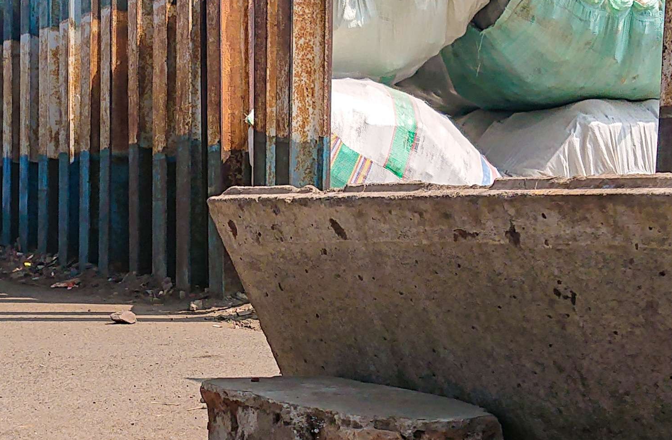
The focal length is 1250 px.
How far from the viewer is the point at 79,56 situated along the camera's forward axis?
28.7 ft

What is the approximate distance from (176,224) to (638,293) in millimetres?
5523

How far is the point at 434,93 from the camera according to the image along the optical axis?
890cm

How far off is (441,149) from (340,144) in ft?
2.38

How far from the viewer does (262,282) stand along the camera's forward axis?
3.20 meters

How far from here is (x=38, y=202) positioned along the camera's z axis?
30.7ft

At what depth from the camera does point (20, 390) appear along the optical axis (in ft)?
13.5

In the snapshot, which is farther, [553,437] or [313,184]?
[313,184]

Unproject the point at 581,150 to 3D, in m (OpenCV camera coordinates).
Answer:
(1.51, -0.42, 7.84)

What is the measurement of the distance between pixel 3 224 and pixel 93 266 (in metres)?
2.13

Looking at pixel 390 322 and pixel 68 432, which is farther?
pixel 68 432

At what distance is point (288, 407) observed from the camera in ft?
8.52

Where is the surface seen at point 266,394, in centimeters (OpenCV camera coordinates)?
(-15, 38, 270)

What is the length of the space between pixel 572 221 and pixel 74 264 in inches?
272

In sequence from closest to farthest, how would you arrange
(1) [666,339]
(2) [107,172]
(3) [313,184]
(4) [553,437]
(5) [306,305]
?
(1) [666,339], (4) [553,437], (5) [306,305], (3) [313,184], (2) [107,172]

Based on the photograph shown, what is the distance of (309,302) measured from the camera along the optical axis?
306 cm

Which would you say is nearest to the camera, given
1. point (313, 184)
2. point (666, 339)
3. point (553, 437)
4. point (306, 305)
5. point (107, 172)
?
point (666, 339)

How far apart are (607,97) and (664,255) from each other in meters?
6.46

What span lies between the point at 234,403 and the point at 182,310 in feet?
12.5

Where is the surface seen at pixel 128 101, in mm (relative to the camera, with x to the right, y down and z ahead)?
(-1308, -742, 7885)

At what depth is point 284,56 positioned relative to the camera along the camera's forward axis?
640cm

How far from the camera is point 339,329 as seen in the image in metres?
3.01
